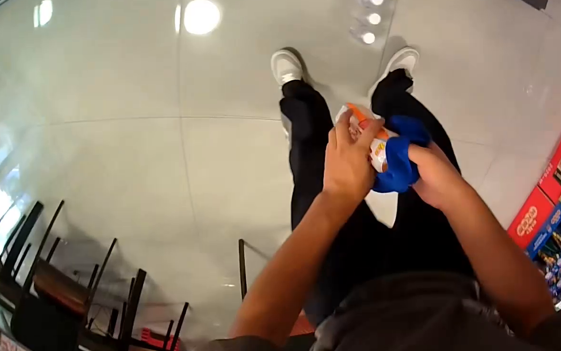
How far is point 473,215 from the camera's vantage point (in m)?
0.336

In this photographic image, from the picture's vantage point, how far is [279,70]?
3.308ft

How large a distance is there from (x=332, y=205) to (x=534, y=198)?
1.783m

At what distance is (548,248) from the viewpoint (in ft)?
3.947

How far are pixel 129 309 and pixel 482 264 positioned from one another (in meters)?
1.898

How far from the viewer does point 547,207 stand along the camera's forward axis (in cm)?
121.0

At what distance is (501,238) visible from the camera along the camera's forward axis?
0.309m

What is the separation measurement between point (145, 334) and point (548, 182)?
318.9 cm

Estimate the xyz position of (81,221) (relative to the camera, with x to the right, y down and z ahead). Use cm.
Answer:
(-134.0, 25.9, 159.2)

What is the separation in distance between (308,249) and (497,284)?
279mm

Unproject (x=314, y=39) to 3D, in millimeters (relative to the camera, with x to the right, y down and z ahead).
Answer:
(111, -540, 1069)

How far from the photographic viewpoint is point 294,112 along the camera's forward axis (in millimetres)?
962

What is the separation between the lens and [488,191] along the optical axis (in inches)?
57.11

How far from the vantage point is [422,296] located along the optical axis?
0.367m

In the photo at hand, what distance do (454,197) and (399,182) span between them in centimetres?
8.2

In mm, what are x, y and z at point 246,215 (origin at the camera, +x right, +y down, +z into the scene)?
(-175, 199, 1459)

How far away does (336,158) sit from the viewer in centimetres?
46.0
